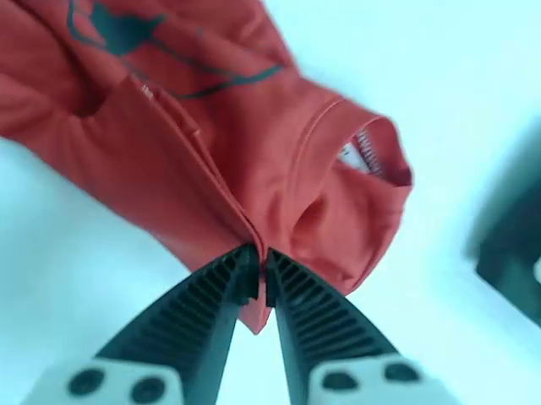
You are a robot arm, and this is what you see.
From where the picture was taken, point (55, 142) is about 7.5 in away.
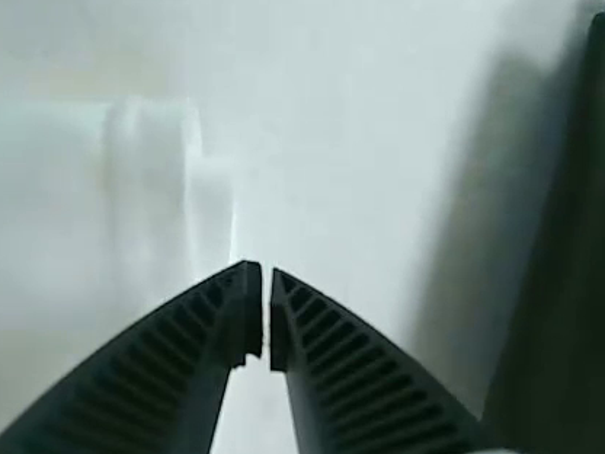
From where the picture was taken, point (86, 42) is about 7.1 in away.
